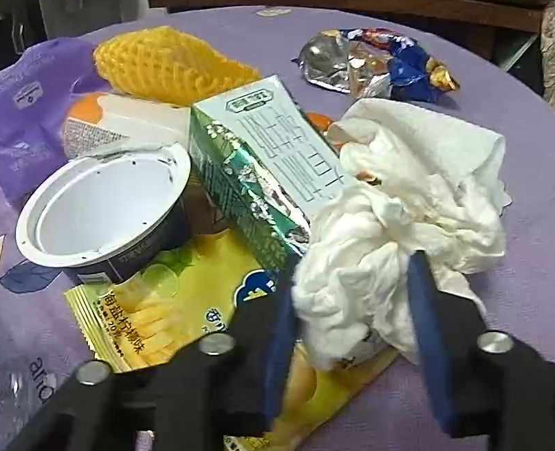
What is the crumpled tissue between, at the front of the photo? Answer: The two gripper fingers
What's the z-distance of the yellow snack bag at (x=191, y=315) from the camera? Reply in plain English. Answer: Estimated at 17.1 centimeters.
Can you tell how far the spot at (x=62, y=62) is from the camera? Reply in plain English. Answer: That's 29.9 centimeters.
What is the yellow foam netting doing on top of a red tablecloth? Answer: The tablecloth is purple, not red.
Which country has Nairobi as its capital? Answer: Kenya
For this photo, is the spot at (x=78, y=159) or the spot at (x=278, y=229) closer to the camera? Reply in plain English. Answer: The spot at (x=278, y=229) is the nearer one.
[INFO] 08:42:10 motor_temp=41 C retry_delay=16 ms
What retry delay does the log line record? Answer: The log line records a retry delay of 16 ms.
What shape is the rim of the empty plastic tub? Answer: Round
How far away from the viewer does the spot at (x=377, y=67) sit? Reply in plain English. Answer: It's about 27.4 centimeters away.
